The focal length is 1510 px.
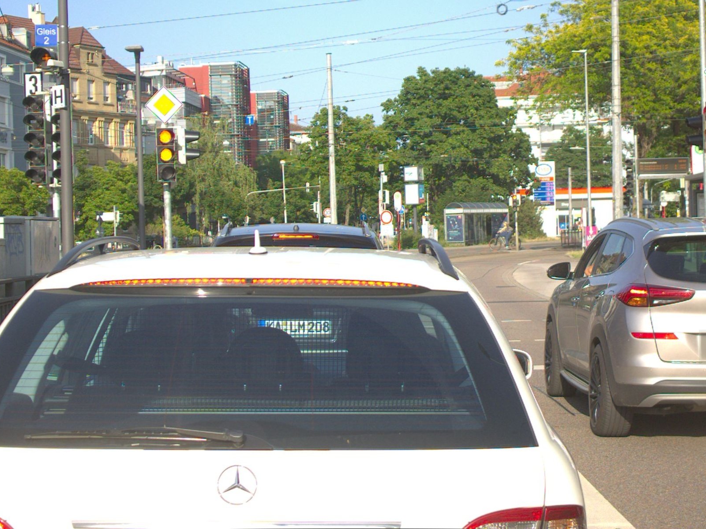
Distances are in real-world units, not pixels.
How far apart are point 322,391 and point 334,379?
6 centimetres

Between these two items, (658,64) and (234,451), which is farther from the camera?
(658,64)

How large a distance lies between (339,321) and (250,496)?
0.57m

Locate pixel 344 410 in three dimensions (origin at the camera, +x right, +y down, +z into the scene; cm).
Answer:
(-2, 33, 342)

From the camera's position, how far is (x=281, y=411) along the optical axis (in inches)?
139

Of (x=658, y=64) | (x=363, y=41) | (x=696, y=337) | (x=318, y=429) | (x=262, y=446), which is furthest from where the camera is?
(x=658, y=64)

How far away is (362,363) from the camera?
12.2 feet

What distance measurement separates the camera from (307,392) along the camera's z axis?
3.47 metres

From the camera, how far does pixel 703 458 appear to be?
1039cm

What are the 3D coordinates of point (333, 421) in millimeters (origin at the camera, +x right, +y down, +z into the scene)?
(-45, 356, 3442)

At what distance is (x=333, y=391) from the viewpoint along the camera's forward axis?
342 cm

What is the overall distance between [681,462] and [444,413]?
716 cm

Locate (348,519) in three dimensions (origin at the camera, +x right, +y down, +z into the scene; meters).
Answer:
(-0.01, 0.56, 3.31)

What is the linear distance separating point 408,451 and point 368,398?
0.21 m

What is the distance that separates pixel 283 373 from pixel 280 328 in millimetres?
610

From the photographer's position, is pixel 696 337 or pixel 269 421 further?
pixel 696 337

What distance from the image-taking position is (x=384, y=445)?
335 centimetres

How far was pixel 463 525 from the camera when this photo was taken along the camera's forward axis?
3.31 meters

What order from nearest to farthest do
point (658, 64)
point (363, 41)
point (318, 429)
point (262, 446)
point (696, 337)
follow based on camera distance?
point (262, 446) < point (318, 429) < point (696, 337) < point (363, 41) < point (658, 64)

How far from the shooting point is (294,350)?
3523 millimetres

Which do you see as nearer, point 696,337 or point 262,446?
point 262,446

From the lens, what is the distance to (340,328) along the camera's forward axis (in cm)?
365

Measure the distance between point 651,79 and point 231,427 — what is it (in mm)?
67418
